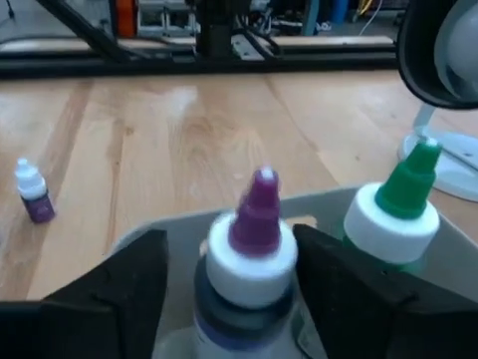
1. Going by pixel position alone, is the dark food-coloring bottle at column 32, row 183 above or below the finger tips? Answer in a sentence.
The dark food-coloring bottle at column 32, row 183 appears above the finger tips in the picture.
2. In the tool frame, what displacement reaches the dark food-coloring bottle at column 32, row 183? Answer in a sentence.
Measured from the fingertips in the gripper's own frame, the dark food-coloring bottle at column 32, row 183 lies 125mm left, 23mm down and 107mm forward.
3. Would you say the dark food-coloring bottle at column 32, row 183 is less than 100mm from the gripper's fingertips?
No.
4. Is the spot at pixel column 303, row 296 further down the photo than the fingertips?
Yes.
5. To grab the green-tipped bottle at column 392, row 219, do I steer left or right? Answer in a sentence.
To grasp the green-tipped bottle at column 392, row 219, the jaws have to slide right.
